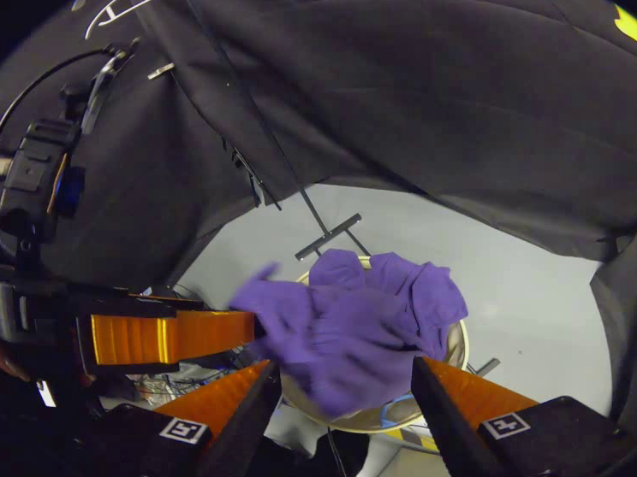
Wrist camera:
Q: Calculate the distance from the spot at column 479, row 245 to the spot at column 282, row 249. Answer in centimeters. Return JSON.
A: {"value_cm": 66.7}
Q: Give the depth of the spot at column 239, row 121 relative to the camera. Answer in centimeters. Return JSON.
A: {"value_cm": 88.8}
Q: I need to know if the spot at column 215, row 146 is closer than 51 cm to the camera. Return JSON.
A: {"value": false}
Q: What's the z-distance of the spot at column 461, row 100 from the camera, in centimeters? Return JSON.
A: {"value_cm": 49.6}
